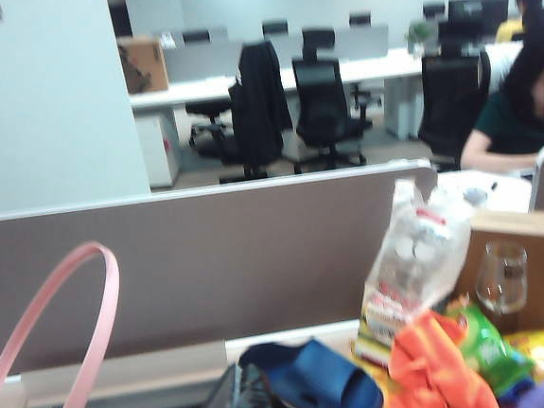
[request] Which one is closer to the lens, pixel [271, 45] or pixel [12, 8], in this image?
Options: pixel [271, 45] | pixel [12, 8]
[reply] pixel [12, 8]
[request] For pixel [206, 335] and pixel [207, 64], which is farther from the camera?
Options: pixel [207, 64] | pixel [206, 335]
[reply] pixel [207, 64]
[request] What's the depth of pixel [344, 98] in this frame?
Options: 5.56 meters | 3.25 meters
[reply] 3.25 meters
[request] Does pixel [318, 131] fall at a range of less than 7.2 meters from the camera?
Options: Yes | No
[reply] Yes
